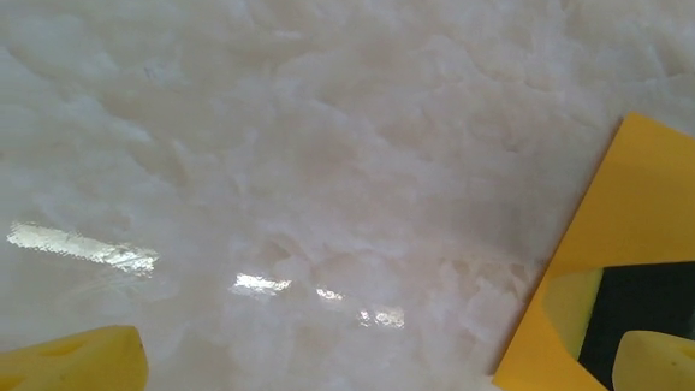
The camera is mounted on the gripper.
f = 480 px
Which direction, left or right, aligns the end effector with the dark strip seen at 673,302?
The dark strip seen at 673,302? right.
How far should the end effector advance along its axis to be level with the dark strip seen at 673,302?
5.3 centimetres.
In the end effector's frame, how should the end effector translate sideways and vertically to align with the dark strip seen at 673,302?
It's 9.7 centimetres to the right and 3.3 centimetres down in the gripper's frame.
